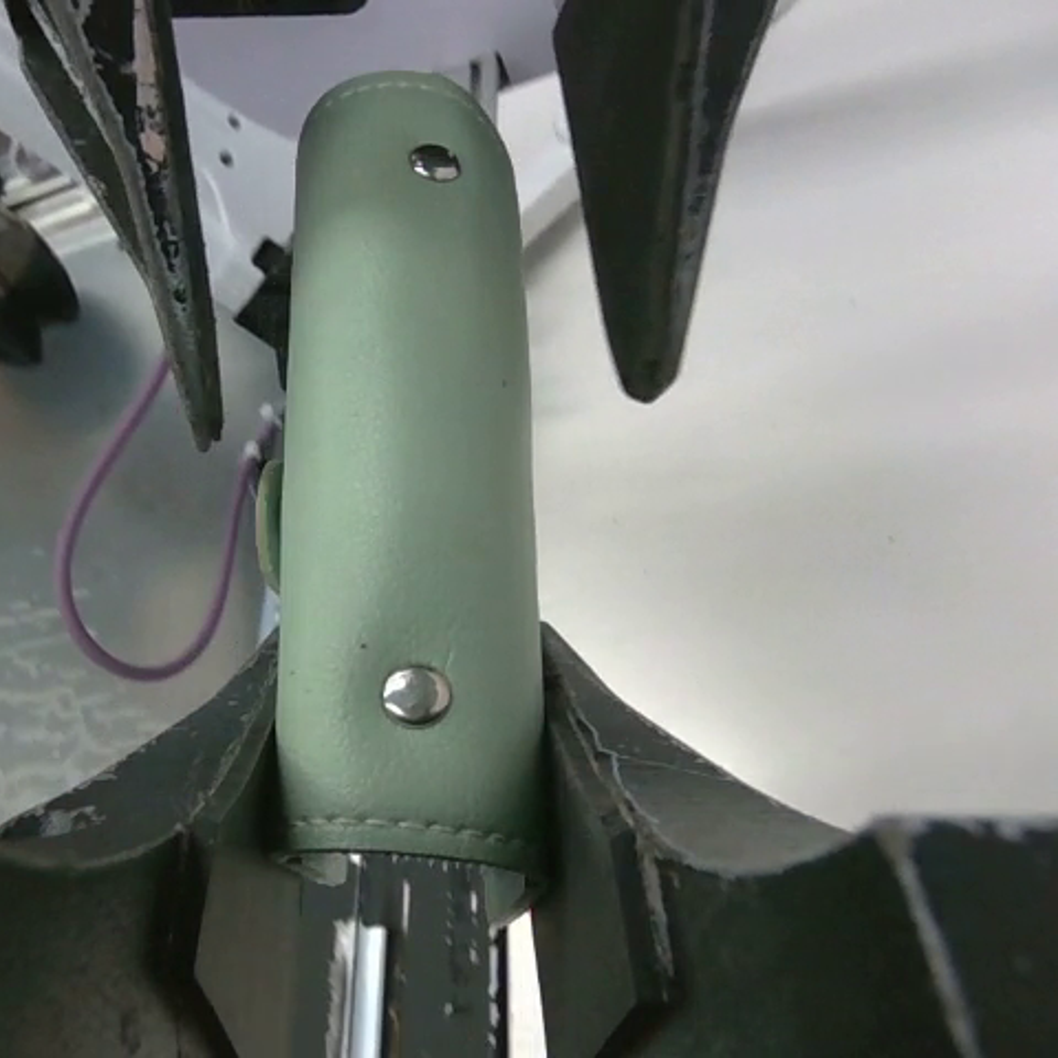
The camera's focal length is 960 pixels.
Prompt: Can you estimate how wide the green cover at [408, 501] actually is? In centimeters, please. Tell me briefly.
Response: For the green cover at [408, 501], the width is 3.0 cm.

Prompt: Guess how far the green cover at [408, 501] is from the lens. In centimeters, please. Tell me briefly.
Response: In this image, the depth of the green cover at [408, 501] is roughly 10.5 cm.

